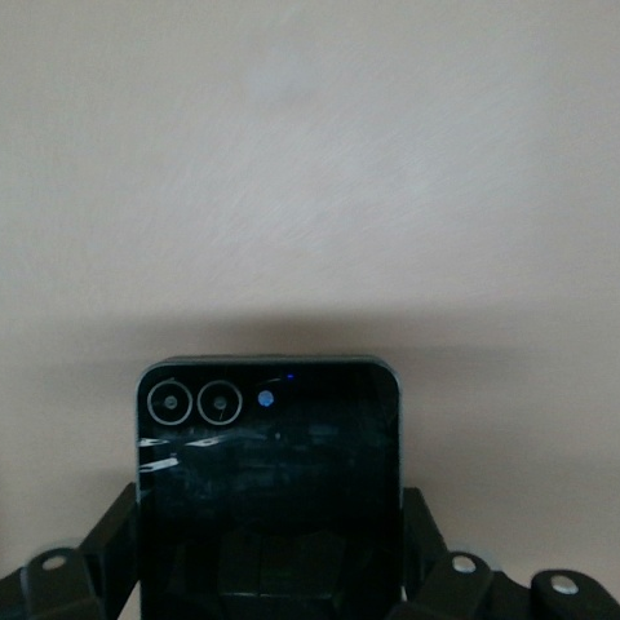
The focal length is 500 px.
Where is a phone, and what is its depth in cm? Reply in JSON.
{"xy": [270, 455], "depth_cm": 13.2}
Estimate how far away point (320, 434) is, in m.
0.13
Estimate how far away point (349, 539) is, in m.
0.13
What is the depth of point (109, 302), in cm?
18.3
